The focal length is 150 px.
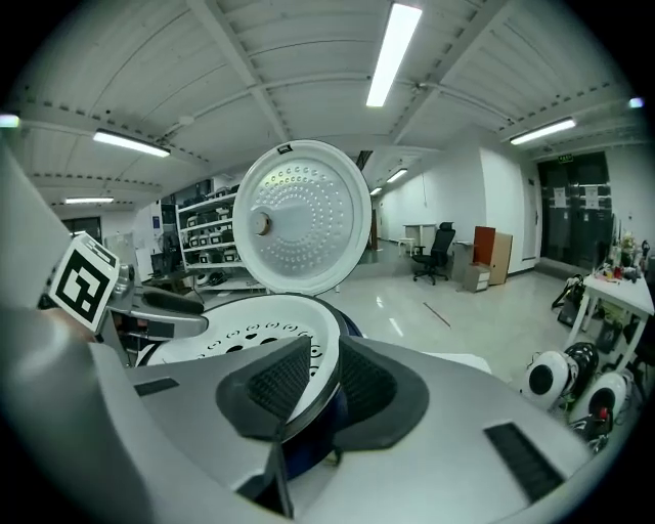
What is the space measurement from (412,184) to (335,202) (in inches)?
182.78

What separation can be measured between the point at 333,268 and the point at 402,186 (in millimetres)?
4987

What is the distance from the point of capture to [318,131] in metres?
2.31

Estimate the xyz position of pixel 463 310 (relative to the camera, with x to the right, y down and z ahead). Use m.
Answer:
(1.725, 0.648, 1.504)

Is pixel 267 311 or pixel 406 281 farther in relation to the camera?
pixel 406 281

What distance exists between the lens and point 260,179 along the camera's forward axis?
10.37 inches

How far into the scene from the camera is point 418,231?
3415mm

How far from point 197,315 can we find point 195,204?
11.886ft

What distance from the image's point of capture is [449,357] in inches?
11.28

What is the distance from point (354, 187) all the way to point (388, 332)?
5.334 ft

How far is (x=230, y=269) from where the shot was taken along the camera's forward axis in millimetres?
3082

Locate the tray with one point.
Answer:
(247, 342)

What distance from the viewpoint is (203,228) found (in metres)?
2.72

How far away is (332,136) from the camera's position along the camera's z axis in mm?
2490

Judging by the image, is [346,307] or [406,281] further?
[406,281]

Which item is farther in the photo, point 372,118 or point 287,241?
point 372,118

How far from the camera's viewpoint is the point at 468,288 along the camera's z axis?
194.7 cm

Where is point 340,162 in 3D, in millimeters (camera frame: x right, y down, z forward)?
(22, -144, 208)
